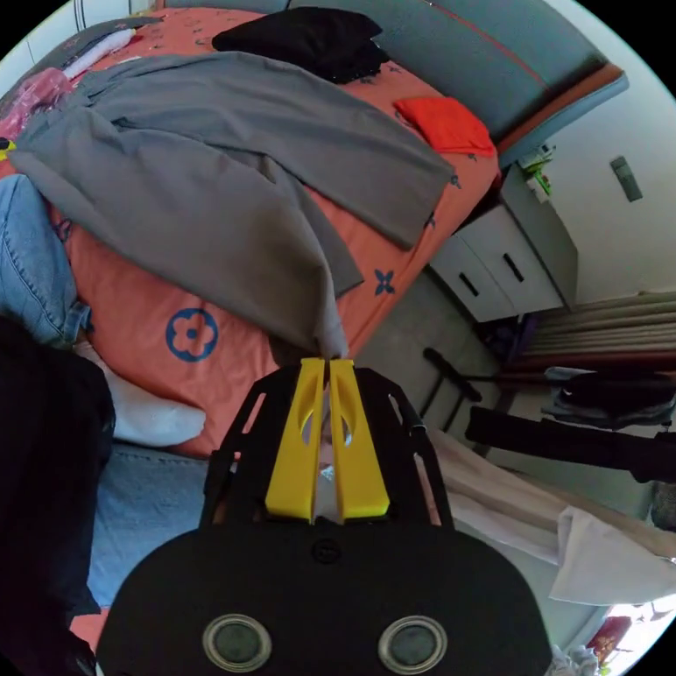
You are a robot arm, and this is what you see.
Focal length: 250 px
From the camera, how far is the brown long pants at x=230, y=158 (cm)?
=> 33.7 cm
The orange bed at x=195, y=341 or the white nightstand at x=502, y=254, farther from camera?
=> The white nightstand
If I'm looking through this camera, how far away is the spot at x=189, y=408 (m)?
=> 0.285 m
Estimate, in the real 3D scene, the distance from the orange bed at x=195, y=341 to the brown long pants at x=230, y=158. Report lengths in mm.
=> 317 mm
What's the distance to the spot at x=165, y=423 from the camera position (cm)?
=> 26.1 cm
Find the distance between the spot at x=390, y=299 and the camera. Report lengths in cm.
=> 41.3 cm
